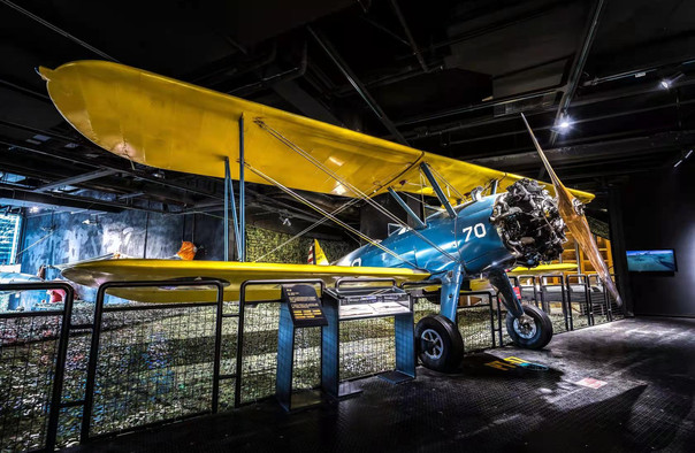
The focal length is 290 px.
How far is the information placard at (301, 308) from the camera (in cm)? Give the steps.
Edge pixels: (283, 286), (327, 324)
Actual size ≈ 39.9 cm
Size in the image = √((327 - 283)² + (324 - 286)²) = 58 px
Distance from the camera = focal length × actual size / size in the image = 290 × 39.9 / 58 = 199.5 cm
